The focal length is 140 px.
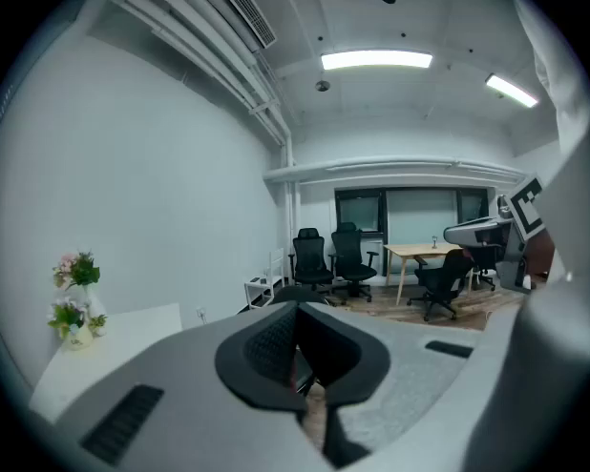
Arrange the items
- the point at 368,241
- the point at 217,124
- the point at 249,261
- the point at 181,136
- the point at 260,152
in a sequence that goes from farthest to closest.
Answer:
the point at 368,241 → the point at 260,152 → the point at 249,261 → the point at 217,124 → the point at 181,136

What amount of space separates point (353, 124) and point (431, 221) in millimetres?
2509

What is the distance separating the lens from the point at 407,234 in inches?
96.49

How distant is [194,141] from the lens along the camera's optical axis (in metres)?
1.118

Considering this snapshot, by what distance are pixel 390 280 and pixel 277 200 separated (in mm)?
2782

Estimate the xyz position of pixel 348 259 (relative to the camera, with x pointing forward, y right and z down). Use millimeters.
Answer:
(2329, 915, 409)

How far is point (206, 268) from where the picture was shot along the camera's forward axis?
4.338ft

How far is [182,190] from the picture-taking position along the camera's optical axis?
1.077 metres

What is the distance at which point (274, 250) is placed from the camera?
2773 millimetres

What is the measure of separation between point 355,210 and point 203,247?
2.772m

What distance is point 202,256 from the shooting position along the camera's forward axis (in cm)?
128.9

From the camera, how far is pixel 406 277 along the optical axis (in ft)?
7.714

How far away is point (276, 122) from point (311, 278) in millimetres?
2662

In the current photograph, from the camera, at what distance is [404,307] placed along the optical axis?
5.190ft

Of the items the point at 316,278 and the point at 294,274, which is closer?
the point at 316,278

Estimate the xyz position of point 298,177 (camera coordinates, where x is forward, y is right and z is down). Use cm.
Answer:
(246.2, 5.8, -104.9)

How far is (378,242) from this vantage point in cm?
266.7

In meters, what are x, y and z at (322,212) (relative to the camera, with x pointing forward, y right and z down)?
(2.697, 0.522, -0.460)

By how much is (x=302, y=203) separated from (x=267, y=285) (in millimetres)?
1704

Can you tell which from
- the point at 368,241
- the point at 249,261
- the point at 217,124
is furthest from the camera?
the point at 368,241

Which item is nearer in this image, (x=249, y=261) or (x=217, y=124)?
(x=217, y=124)

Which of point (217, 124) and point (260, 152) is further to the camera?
point (260, 152)

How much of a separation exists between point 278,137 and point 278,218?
1.587 meters
